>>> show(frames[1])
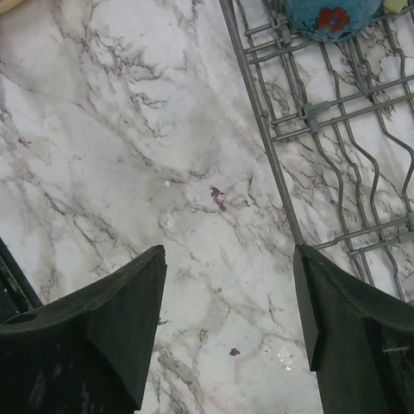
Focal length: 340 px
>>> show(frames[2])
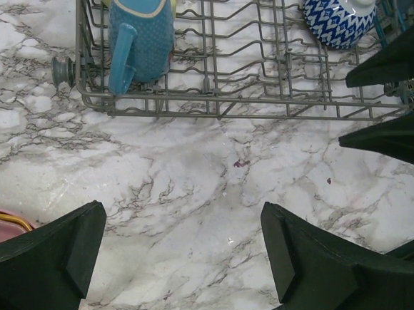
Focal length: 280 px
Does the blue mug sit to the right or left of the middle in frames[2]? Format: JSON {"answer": "left"}
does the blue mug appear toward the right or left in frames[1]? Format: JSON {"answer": "right"}
